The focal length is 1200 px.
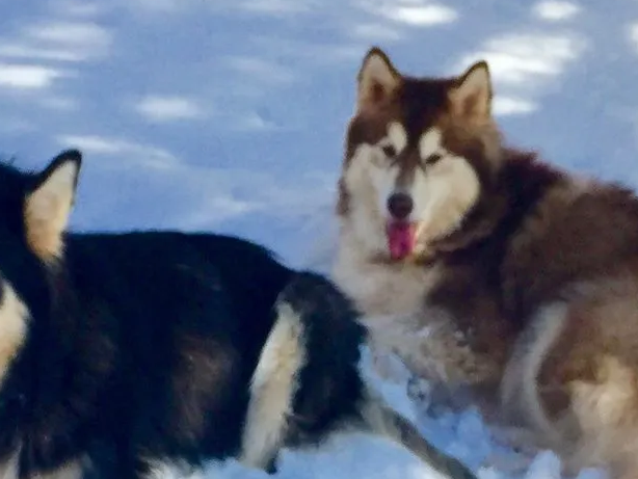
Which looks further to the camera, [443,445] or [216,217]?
[216,217]

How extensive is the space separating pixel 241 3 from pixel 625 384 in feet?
11.9

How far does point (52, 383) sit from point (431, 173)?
1985 millimetres

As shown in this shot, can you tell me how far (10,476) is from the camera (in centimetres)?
305

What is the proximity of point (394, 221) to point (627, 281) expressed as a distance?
0.93 m

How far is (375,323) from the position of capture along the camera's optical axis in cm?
464

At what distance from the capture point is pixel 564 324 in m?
4.16

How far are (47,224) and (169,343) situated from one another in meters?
0.64

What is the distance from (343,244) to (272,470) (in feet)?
4.87

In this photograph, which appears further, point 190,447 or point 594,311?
point 594,311

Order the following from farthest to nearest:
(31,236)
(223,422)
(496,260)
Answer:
1. (496,260)
2. (223,422)
3. (31,236)

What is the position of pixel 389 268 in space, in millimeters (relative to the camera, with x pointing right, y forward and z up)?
(276, 4700, -115)

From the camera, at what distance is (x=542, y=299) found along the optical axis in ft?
14.2

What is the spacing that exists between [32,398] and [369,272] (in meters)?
1.95

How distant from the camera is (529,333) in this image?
431 centimetres

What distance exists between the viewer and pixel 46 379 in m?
3.05

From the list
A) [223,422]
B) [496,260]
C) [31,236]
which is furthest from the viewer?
[496,260]

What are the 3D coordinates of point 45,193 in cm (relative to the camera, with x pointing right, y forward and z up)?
(-66, 291, 11)

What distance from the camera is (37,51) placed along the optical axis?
6.11 meters

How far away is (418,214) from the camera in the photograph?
4.56 metres

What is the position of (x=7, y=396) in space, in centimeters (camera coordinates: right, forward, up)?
(-78, 301, -40)

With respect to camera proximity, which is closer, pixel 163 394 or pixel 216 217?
pixel 163 394

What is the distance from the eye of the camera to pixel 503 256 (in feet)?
15.0
